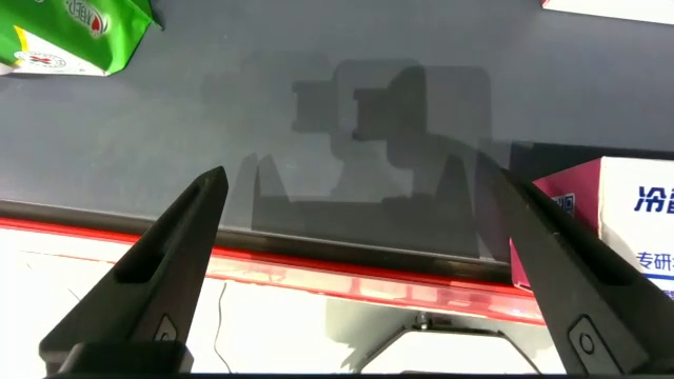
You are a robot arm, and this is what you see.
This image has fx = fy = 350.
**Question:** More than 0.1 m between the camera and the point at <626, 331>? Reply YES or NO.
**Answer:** NO

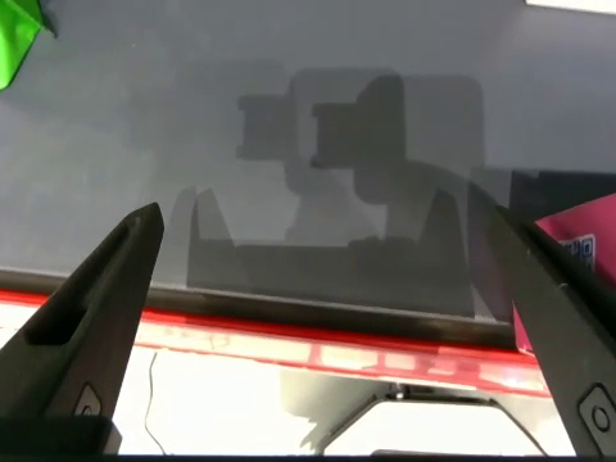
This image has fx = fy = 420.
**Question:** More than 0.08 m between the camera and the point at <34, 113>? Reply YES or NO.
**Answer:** YES

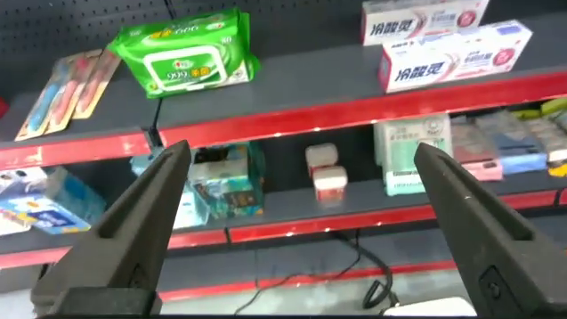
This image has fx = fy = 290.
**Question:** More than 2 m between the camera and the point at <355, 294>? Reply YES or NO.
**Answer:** NO

